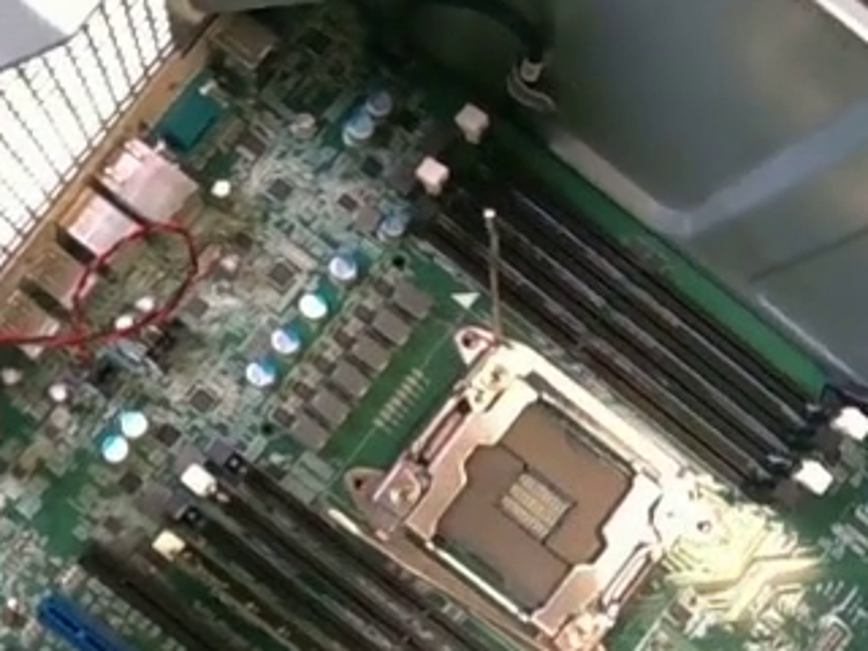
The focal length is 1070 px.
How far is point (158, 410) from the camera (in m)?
0.332
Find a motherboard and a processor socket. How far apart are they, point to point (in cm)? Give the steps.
Motherboard: at (405, 503), depth ~ 32.9 cm
Processor socket: at (538, 500), depth ~ 33.3 cm
Offset in the image plane ~ 4.2 cm
Depth offset = 33.3 - 32.9 = 0.4 cm
Straight-line distance = sqrt(offset in the image plane**2 + depth offset**2) = sqrt(4.2**2 + 0.4**2) = 4.2 cm
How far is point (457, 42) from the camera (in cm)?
31.6
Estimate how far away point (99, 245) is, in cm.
30.4
